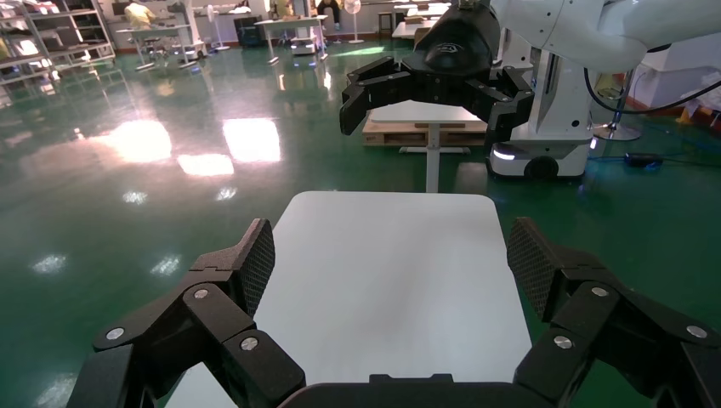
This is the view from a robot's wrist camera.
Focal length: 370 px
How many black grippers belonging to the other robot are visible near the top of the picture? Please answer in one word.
One
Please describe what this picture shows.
The picture shows an empty white tabletop between the black jaws of a gripper, with another black gripper, a white robot, and a workshop with a shiny green floor beyond.
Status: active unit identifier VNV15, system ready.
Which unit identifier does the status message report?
VNV15
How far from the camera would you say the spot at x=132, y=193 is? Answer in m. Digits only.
2.41
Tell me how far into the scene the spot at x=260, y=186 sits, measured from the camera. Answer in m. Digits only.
2.49
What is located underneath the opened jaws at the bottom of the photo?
A white tabletop is underneath the opened jaws.
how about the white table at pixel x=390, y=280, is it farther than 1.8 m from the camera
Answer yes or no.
no
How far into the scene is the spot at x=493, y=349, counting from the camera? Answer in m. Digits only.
0.60
